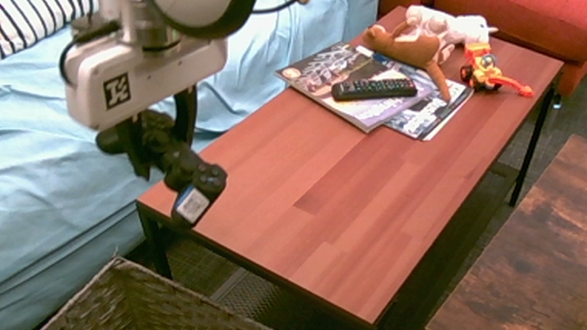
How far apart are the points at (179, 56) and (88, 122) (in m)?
0.127
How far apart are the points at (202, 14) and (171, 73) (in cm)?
19.8
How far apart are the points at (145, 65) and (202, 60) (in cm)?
8.1
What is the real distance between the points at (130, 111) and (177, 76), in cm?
7.0
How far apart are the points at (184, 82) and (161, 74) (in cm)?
3.7
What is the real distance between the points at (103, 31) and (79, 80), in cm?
5.3
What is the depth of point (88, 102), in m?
0.581
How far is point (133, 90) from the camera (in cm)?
62.0
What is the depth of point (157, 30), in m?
0.586
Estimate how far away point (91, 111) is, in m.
0.588
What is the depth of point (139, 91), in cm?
62.8
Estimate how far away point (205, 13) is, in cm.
47.6
